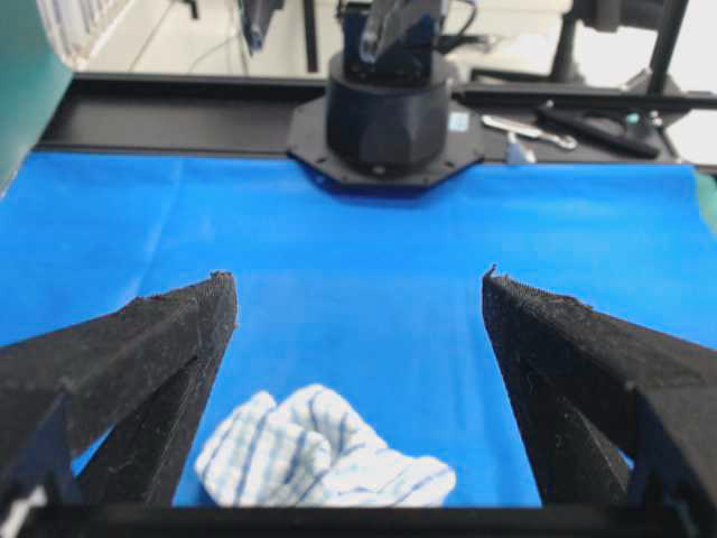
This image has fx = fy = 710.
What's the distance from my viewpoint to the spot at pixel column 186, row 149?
77.5 cm
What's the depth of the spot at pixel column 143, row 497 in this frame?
12.3 cm
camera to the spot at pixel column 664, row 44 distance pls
81.8 cm
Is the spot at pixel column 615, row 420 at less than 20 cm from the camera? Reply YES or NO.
YES
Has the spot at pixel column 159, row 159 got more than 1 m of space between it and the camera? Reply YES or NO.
NO
